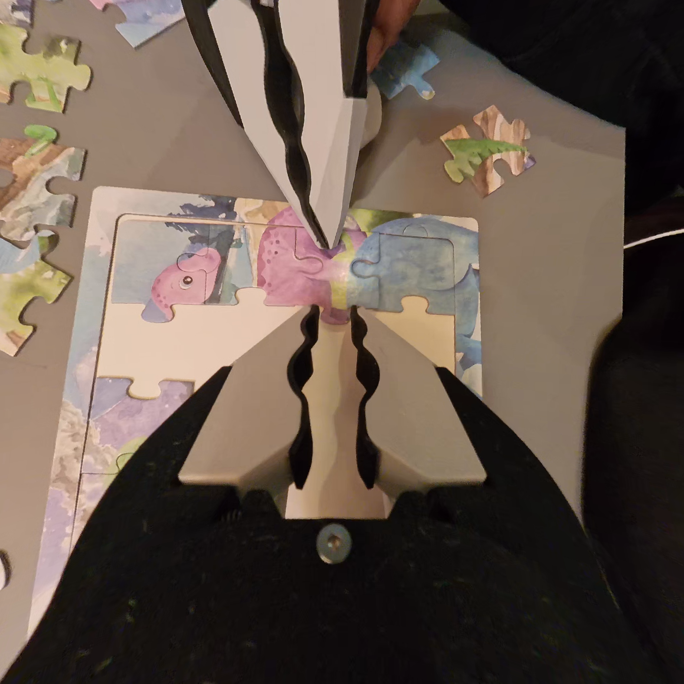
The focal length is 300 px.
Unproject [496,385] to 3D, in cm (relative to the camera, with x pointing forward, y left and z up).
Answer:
(17.1, -8.8, -2.5)

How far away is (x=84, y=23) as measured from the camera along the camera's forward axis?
16.9 cm

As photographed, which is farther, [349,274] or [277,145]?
[349,274]

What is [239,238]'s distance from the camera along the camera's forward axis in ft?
0.540

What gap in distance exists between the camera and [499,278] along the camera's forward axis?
178mm

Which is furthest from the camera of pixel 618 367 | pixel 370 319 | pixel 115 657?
pixel 618 367

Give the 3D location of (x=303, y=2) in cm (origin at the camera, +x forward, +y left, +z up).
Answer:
(10.1, 1.3, 11.6)

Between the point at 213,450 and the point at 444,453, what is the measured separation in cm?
5.4

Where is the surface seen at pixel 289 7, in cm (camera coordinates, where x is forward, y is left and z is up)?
(10.4, 1.8, 11.7)

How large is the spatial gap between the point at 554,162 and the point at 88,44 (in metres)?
0.287

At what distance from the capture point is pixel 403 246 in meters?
0.174

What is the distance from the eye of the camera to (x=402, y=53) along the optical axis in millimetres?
188

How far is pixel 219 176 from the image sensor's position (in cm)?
16.7

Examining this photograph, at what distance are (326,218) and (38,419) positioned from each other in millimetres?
171

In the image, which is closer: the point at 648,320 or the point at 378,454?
the point at 378,454

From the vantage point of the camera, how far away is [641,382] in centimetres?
15.7

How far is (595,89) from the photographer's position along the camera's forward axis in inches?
7.24

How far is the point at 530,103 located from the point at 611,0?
0.050 metres

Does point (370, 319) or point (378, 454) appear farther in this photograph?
point (370, 319)

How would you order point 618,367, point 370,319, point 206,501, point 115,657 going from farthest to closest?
point 618,367
point 370,319
point 206,501
point 115,657

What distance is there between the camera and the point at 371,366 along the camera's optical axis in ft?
0.334

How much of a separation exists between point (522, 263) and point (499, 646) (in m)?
0.188

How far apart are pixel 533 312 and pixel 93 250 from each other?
247 millimetres
